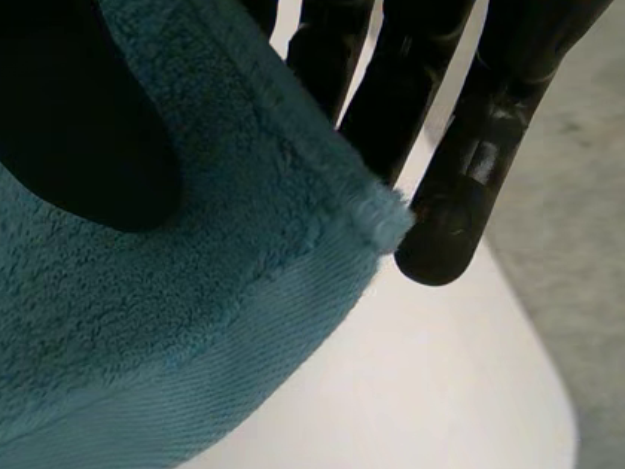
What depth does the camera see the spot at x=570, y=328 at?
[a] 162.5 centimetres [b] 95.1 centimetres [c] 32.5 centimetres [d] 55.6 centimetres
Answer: d
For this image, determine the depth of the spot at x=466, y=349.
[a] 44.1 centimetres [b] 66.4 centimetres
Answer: a
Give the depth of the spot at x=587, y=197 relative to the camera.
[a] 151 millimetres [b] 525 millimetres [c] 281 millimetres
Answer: b
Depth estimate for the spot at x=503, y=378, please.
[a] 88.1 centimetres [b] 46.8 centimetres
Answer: b
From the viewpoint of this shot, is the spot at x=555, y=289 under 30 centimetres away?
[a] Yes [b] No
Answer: b
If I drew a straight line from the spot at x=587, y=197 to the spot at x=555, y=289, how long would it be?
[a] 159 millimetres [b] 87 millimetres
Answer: b
